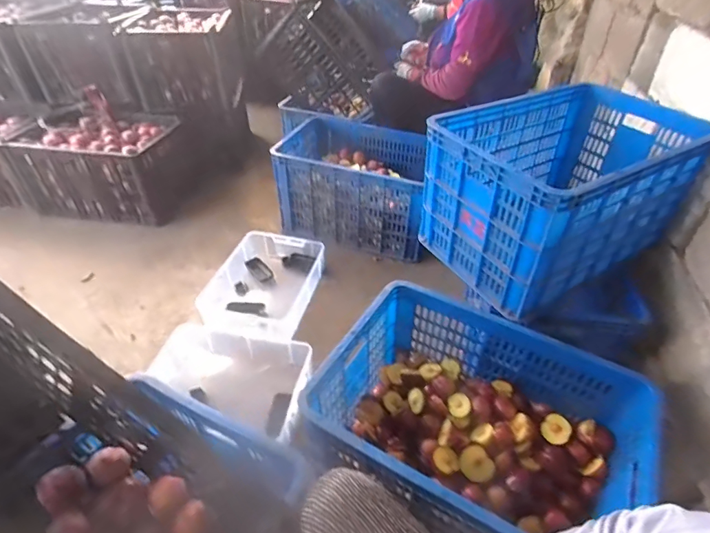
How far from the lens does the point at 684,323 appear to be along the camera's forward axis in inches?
33.58

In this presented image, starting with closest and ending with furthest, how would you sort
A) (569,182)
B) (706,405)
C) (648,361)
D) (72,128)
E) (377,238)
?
(706,405), (648,361), (569,182), (377,238), (72,128)

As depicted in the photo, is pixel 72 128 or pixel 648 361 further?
pixel 72 128

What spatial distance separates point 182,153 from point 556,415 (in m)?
1.665

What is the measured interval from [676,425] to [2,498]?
1.166 m

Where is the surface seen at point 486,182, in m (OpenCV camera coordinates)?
(0.245, -0.154, 0.742)

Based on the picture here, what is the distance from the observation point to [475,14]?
1.258 m

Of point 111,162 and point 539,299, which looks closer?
point 539,299

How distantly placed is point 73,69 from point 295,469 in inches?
70.35

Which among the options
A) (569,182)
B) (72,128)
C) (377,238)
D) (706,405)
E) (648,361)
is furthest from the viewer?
(72,128)

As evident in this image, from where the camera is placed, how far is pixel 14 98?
1.739 metres

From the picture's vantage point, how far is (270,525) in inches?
24.02

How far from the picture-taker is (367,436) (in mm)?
889

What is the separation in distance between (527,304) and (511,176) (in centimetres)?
26.2

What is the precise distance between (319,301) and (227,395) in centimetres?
37.9

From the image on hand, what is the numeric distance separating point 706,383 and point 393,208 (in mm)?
883

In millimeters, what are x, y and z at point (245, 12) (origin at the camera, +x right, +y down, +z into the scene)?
(-584, -1370, 2273)

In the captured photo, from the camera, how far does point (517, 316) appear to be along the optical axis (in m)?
0.802

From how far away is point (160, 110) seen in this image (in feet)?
5.505

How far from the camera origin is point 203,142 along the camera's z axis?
176.6 cm

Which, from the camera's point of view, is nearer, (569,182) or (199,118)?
(569,182)

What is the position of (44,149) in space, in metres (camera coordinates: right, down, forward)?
(-1.014, -0.385, 1.431)

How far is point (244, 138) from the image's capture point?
1788mm
